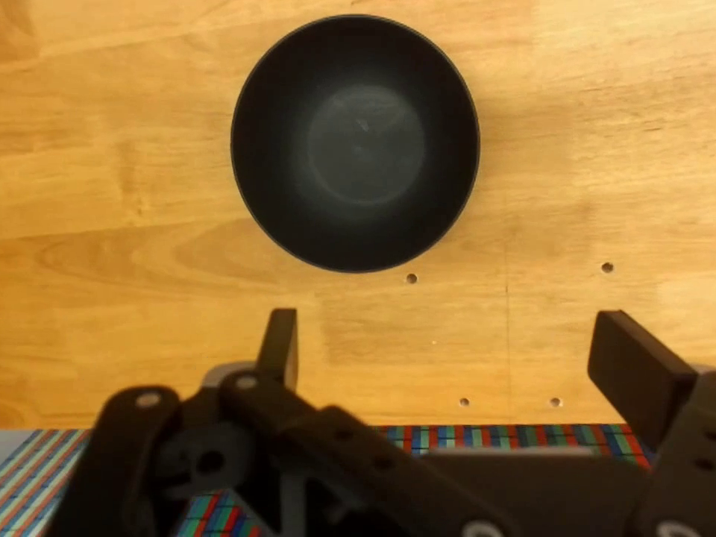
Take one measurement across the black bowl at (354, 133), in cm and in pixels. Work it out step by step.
Actual size ≈ 17.5 cm
Opposite edges: (231, 143), (479, 143)
Size in pixels = 479 - 231 = 248 px
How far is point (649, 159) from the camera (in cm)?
42.1
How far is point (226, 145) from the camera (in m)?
0.469
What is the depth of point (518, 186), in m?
0.443
